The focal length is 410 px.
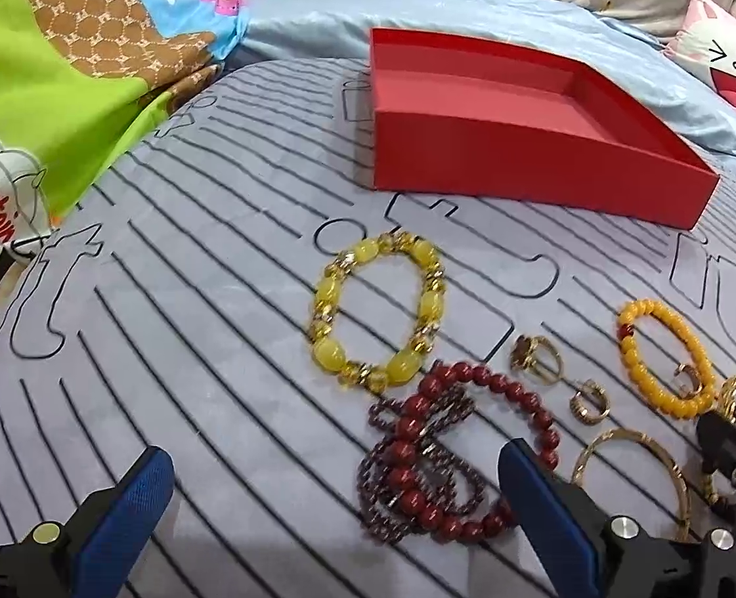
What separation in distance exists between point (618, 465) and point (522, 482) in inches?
2.49

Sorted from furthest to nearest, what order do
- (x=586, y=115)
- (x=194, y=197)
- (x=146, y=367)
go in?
(x=586, y=115)
(x=194, y=197)
(x=146, y=367)

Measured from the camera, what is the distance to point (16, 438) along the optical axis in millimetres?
114

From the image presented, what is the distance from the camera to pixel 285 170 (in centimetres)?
23.7

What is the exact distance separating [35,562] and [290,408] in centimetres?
10.1

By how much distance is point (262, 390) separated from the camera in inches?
5.57

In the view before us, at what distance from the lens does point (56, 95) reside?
23.6cm

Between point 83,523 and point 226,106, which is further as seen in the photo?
point 226,106

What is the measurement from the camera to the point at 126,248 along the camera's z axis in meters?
0.187

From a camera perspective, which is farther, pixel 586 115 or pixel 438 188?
pixel 586 115

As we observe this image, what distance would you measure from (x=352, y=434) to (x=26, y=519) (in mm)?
134

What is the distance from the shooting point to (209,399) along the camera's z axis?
13.7cm

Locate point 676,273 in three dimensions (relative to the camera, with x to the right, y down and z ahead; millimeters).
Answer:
(193, -20, 197)

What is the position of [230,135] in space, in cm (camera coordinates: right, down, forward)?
(-9.8, -12.2, 26.9)

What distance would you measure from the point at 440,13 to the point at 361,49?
0.172 meters

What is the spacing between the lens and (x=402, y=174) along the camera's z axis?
0.213m

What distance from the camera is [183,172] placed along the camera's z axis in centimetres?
23.6

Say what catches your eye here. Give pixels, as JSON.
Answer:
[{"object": "dark red bead bracelet", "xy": [464, 375]}, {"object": "yellow-green bead bracelet", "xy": [333, 355]}]
